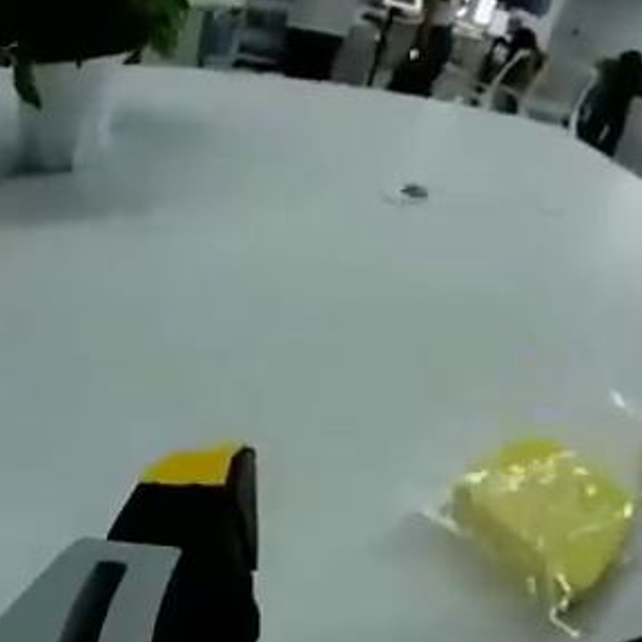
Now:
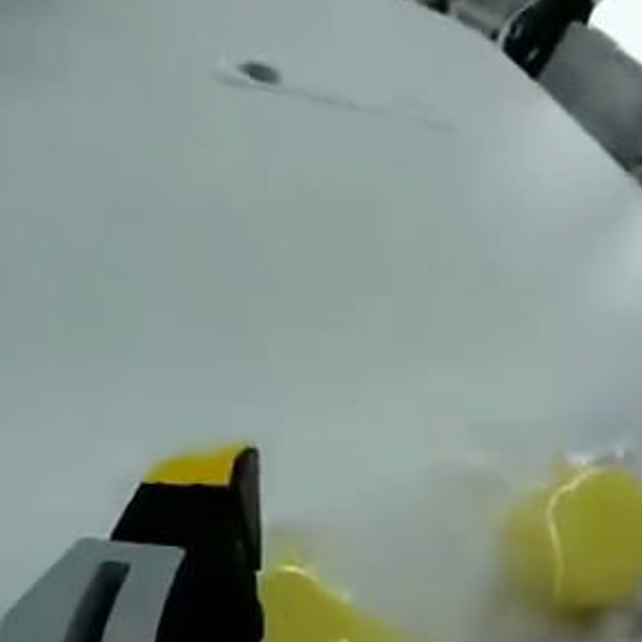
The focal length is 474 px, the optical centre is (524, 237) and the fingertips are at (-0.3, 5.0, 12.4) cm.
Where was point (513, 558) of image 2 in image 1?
out of view
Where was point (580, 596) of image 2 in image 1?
out of view
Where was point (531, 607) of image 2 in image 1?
out of view
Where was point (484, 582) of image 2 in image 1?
[633, 471]
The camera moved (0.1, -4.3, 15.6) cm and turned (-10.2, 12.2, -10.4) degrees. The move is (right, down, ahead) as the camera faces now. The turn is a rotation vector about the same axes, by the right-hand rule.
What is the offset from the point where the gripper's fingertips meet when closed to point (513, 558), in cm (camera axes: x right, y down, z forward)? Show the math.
In image 1: out of view, so can't triangulate
Depth ≈ 19.2 cm
Right of the camera ≈ -0.5 cm
Down from the camera ≈ 15.6 cm
From the fingertips = (right, down, depth) − fingertips = (-0.5, 15.6, 19.2) − (-0.3, 5.0, 12.4) = (-0.2, 10.6, 6.8) cm
Between the fingers? no
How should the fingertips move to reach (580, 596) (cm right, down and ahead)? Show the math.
In image 1: out of view, so can't triangulate
Depth ≈ 15.7 cm
Right of the camera ≈ 2.4 cm
Down from the camera ≈ 15.2 cm
From the fingertips = (right, down, depth) − fingertips = (2.4, 15.2, 15.7) − (-0.3, 5.0, 12.4) = (2.7, 10.2, 3.3) cm
Between the fingers? no
